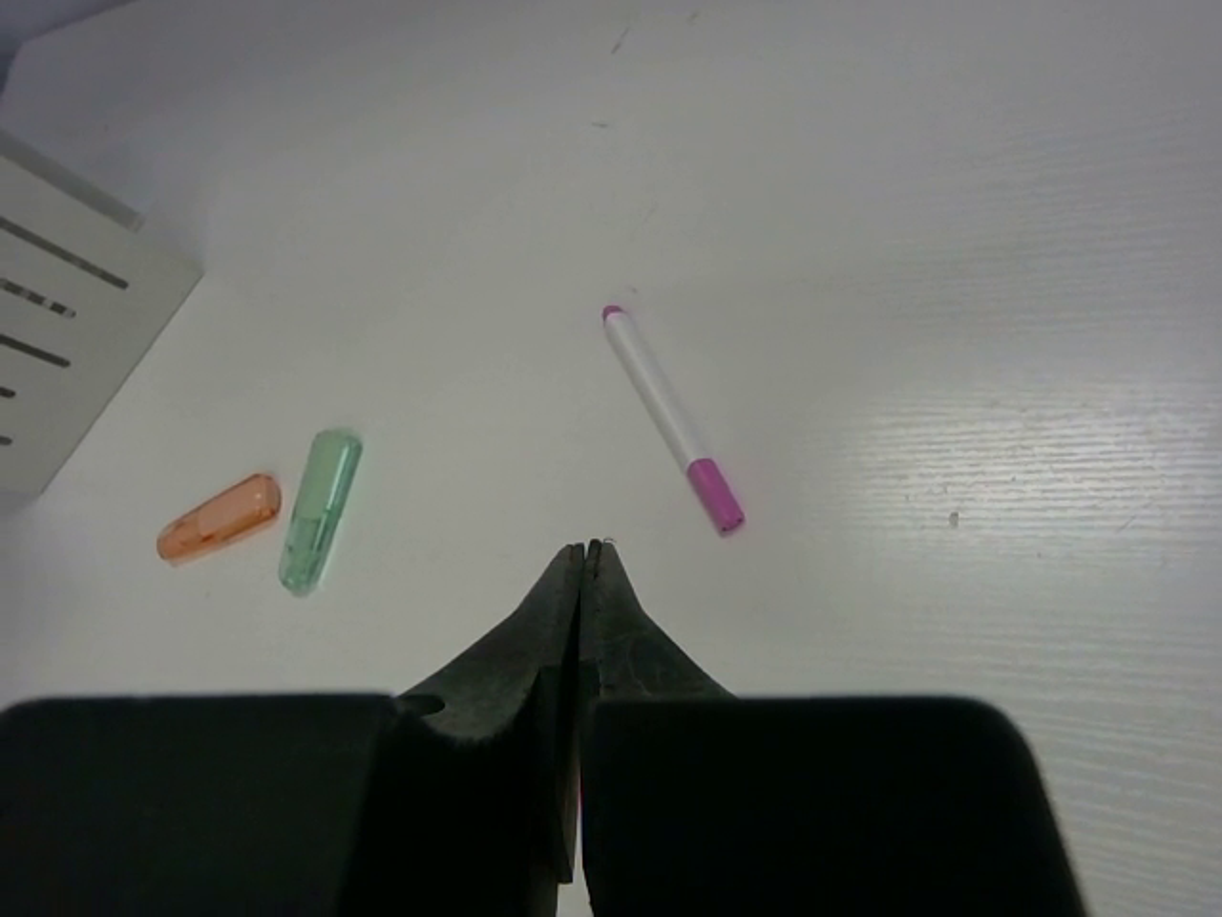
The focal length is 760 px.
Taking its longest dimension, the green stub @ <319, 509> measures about 88 mm.
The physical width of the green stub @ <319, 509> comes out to 25 mm.
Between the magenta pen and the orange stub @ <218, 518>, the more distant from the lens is the orange stub.
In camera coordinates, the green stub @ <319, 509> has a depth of 386 mm.
